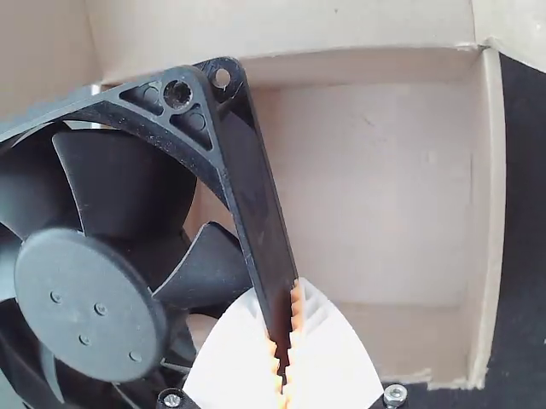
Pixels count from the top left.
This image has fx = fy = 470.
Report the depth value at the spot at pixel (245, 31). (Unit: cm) Measured from the camera, the spot at pixel (245, 31) is 17.7 cm away.
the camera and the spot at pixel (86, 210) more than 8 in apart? no
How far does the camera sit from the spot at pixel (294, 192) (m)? The depth of the spot at pixel (294, 192) is 0.269 m.
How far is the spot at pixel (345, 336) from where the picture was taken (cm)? The depth of the spot at pixel (345, 336) is 12.1 cm.
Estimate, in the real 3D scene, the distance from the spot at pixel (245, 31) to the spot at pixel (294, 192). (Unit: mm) The distance separating the spot at pixel (245, 31) and the spot at pixel (294, 192) is roughly 114 mm.
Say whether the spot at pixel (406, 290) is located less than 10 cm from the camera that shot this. no
